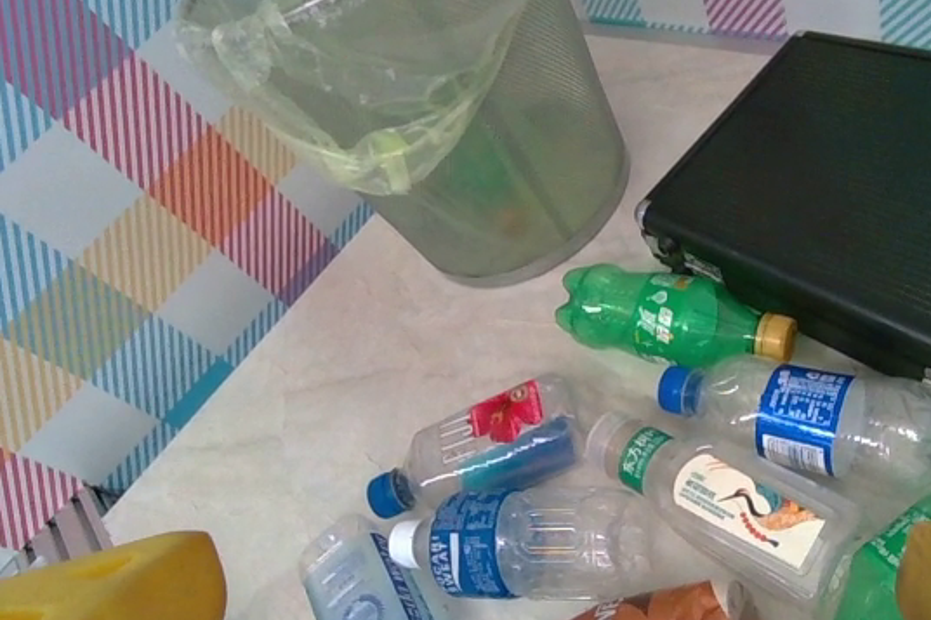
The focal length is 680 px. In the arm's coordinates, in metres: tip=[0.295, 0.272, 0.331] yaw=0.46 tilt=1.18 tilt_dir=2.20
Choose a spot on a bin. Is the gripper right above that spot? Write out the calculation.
Bin: at (419, 82)
Where the gripper would land: below the picture
Offset right in the picture ≈ -0.122 m
Offset up in the picture ≈ 0.329 m
Picture right, in the arm's axes = (cos(yaw), sin(yaw)) = (cos(0.46), sin(0.46)) = (0.896, 0.444)
Picture up, in the arm's axes = (-sin(yaw), cos(yaw)) = (-0.444, 0.896)
Move = offset right · picture right + offset up · picture up = -0.122 · (0.896, 0.444) + 0.329 · (-0.444, 0.896) = (-0.255, 0.241) m
New position = tip + move = (0.295, 0.272) + (-0.255, 0.241) = (0.040, 0.513) m
Distance to move = √((-0.255)² + 0.241²) = 0.351 m
Lined up (within 0.02 m)? 0.351 ≥ 0.02, so no
